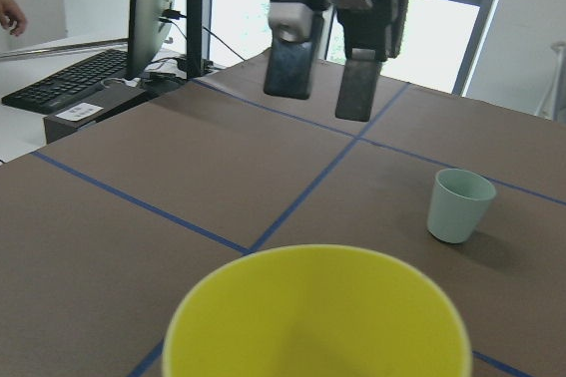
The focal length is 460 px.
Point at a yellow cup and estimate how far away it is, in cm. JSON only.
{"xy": [296, 322], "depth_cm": 16.6}
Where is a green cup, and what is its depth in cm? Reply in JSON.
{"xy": [470, 192], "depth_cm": 64.6}
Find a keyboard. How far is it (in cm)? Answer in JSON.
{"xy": [64, 88], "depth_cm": 110.4}
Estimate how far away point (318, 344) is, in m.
0.166
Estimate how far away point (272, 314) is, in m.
0.164
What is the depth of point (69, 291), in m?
0.490
